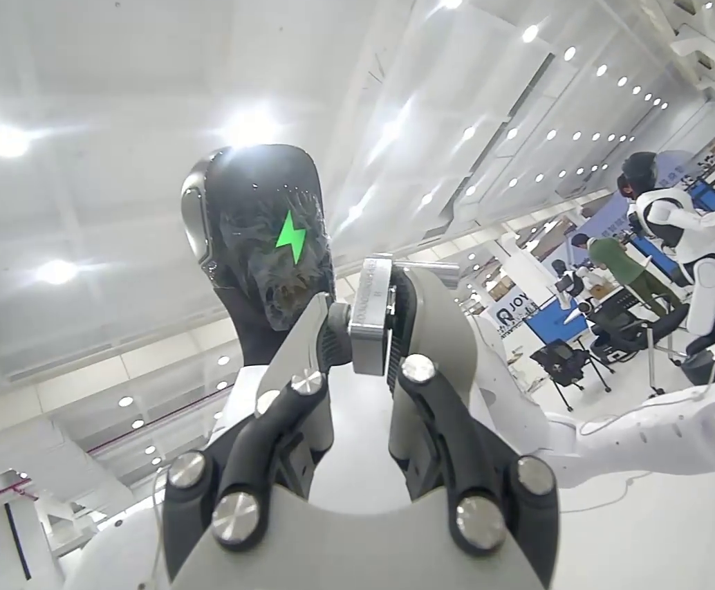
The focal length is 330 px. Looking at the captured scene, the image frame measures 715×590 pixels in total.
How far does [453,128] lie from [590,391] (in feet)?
11.691

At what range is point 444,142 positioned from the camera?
4.501 meters

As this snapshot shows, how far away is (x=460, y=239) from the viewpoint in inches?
251.65

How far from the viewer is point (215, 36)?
2.408 metres

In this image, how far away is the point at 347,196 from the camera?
437.0 centimetres

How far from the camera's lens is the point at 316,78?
3.027 m

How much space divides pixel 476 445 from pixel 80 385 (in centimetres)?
493.4

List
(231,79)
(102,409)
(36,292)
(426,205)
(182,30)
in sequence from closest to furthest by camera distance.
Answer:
(182,30) < (231,79) < (36,292) < (102,409) < (426,205)

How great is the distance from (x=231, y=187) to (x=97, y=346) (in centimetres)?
472.3

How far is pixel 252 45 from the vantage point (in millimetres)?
2579

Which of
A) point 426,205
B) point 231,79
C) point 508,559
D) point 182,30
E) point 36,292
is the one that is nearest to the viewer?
point 508,559

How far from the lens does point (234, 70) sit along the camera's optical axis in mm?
2641

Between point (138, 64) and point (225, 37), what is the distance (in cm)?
68.1

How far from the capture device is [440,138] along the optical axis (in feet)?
14.456

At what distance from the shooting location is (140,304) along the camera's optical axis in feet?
12.514

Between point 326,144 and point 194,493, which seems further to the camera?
point 326,144

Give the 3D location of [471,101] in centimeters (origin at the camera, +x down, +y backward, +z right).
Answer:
(-248.0, -418.7, 149.0)

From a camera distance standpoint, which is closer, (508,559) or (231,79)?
(508,559)

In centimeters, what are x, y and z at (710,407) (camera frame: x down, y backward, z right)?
(14.2, -39.3, 44.7)

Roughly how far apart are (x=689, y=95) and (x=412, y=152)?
223.78 inches

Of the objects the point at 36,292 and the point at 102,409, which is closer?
the point at 36,292

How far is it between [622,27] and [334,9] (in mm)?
4418

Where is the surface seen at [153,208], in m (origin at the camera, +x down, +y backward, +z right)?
(-0.842, -3.110, -1.944)
